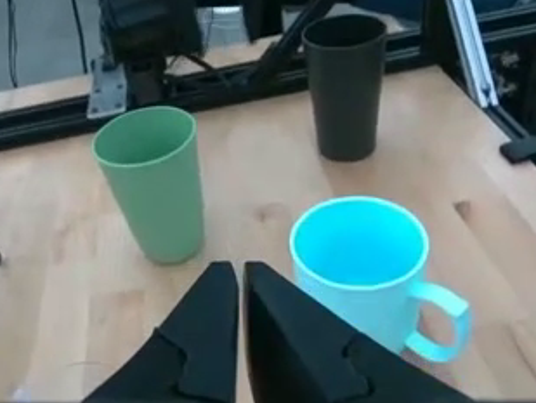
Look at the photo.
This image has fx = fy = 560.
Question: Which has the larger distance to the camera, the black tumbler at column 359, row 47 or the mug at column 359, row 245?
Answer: The black tumbler is deeper.

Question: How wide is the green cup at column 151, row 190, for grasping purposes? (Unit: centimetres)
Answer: Close to 7.1 cm.

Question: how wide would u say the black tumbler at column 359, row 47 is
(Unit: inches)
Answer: It measures about 2.6 in.

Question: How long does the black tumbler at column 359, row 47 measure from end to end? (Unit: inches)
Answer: My estimate is 5.6 in.

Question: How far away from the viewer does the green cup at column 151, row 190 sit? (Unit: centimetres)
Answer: I'd say 44.1 cm.

